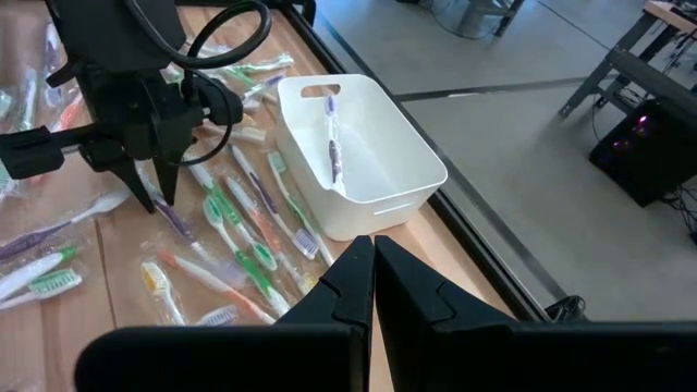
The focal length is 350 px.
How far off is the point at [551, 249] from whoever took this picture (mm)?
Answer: 1675 millimeters
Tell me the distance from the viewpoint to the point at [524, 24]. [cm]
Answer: 366.8 centimeters
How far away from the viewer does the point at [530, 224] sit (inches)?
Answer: 68.9 inches
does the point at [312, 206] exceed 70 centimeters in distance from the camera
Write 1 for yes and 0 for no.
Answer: 0
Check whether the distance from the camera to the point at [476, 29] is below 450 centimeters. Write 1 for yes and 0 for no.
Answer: 1
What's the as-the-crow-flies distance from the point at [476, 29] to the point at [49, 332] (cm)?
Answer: 354.4 centimeters
